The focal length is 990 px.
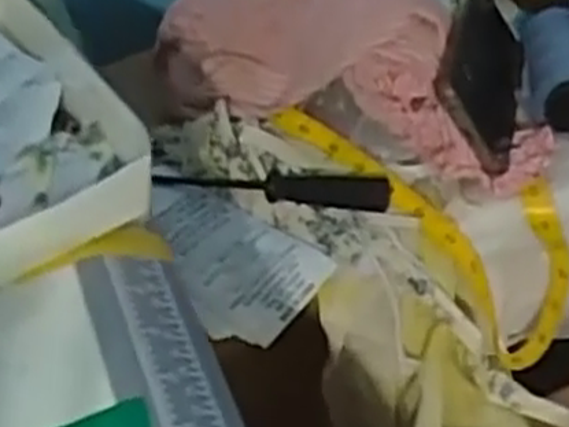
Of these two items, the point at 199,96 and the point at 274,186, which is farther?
the point at 199,96

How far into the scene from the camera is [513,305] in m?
0.708

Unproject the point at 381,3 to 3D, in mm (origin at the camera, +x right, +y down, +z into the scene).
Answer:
(62, -134, 644)

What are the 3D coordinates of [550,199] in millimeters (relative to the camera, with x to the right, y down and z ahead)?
(172, -9, 646)

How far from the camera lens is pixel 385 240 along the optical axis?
0.625 metres

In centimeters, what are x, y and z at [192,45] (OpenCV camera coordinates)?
(-6.6, -12.0, 71.4)

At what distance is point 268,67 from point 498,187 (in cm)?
17.4

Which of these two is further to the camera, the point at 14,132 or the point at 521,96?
the point at 521,96

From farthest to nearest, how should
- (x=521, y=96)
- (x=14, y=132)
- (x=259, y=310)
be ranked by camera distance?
(x=521, y=96), (x=259, y=310), (x=14, y=132)

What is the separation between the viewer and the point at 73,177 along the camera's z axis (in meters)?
0.436

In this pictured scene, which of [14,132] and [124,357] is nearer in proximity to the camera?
[124,357]

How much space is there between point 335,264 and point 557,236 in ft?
0.508

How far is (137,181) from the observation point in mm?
396

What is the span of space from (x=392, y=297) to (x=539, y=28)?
24.8 cm

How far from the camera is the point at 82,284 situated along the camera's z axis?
398mm

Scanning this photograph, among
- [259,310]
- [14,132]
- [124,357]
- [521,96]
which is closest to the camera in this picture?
[124,357]

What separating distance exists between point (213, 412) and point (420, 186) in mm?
326

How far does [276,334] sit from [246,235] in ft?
0.226

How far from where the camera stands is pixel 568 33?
0.672 metres

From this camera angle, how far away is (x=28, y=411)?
1.173 ft

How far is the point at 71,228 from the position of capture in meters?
0.400

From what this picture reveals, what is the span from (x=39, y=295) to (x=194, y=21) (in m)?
0.337

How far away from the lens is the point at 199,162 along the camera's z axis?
2.226ft
